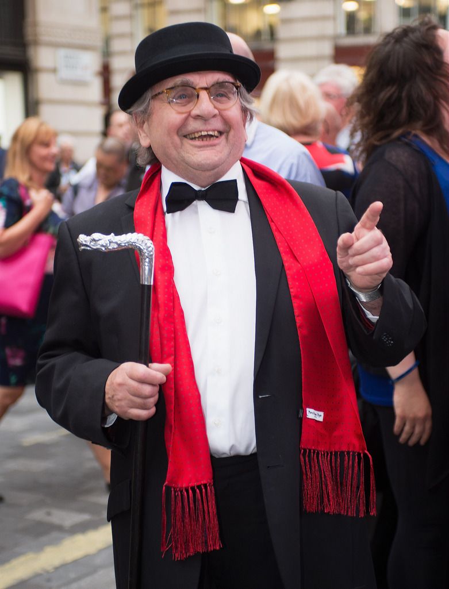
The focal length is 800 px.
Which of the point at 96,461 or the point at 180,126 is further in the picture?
the point at 96,461

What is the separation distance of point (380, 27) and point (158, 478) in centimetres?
2096

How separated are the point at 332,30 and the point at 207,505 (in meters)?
20.0

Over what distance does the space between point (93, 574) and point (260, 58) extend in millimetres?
19669

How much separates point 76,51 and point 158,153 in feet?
37.2

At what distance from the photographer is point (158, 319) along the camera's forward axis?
2.05m

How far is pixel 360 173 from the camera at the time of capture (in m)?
2.86

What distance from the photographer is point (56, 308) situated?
2.19m

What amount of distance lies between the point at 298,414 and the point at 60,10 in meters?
11.5

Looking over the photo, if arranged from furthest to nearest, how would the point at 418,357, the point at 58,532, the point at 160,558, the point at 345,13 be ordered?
the point at 345,13, the point at 58,532, the point at 418,357, the point at 160,558

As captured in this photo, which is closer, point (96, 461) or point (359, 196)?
point (359, 196)

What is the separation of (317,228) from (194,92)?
495 millimetres

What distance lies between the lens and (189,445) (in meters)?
2.02

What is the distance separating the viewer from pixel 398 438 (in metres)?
2.76

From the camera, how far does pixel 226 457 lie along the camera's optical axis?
2.08 metres

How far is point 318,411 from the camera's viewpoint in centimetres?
206

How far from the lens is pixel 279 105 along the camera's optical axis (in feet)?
13.4

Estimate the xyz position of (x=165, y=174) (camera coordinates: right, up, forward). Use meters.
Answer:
(-0.17, 0.34, 2.27)

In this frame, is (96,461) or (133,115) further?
(96,461)

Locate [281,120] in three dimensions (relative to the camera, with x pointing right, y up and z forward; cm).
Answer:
(29, 89, 406)

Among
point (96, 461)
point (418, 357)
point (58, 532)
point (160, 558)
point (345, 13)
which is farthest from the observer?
point (345, 13)

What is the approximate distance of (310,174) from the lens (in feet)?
11.3

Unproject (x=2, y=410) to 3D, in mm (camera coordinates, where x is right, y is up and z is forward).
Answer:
(-1334, -696, 4777)
